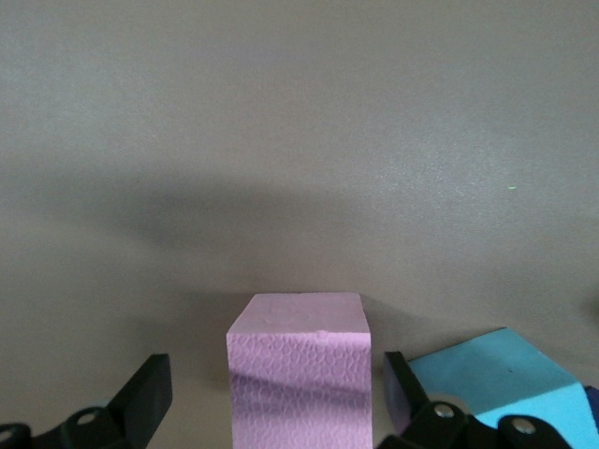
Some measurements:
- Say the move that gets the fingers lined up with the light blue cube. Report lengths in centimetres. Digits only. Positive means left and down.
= [-10.5, 1.2]
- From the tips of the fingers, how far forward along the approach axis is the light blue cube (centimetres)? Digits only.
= 0.7
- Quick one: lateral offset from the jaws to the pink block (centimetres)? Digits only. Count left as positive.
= -0.9
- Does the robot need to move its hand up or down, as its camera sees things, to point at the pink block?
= up
